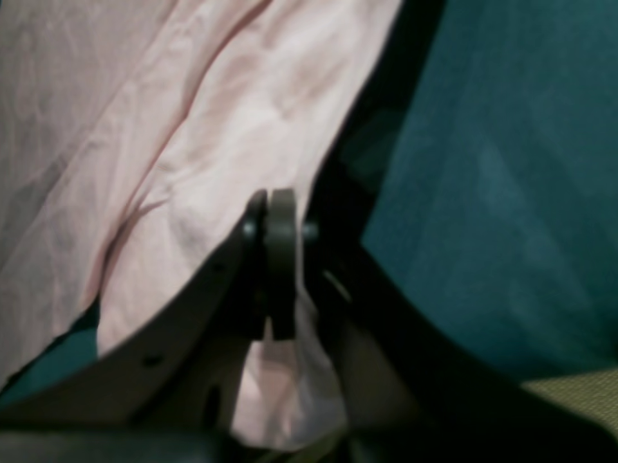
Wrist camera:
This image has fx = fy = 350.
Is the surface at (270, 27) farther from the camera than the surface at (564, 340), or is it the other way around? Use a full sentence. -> When the surface at (270, 27) and the surface at (564, 340) are compared by camera distance, the farther is the surface at (270, 27).
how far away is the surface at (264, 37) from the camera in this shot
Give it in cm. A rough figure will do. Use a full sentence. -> The camera sees the surface at (264, 37) at a depth of 15 cm.
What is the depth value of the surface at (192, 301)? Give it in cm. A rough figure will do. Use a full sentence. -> The surface at (192, 301) sits 7 cm from the camera.
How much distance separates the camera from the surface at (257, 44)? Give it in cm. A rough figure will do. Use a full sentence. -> The distance from the camera to the surface at (257, 44) is 16 cm.
